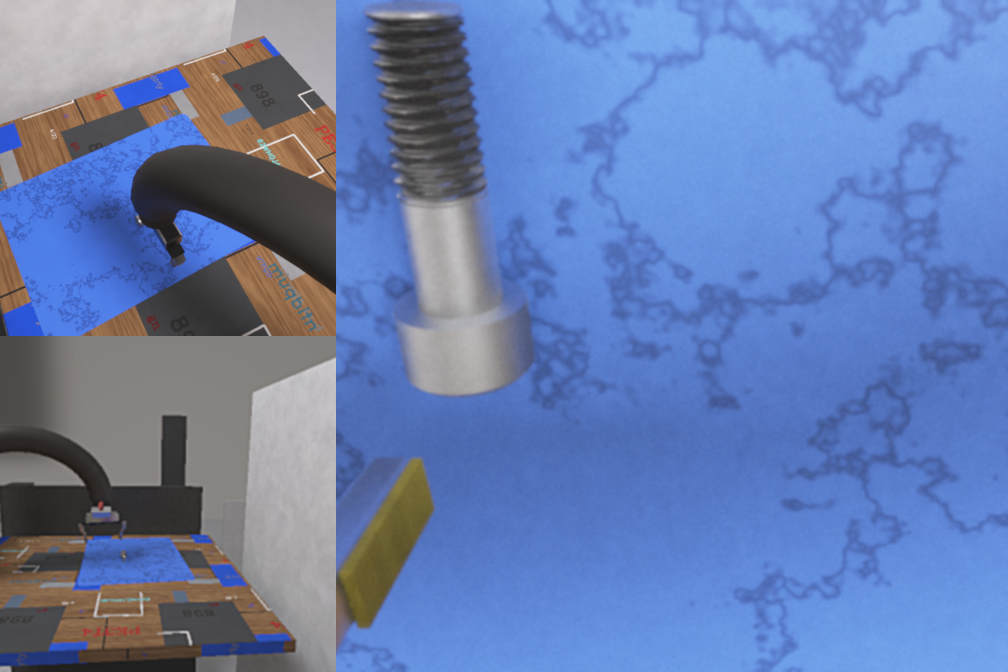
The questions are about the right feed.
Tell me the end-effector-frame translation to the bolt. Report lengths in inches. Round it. Left: 2 inches; up: 1 inch; forward: 2 inches
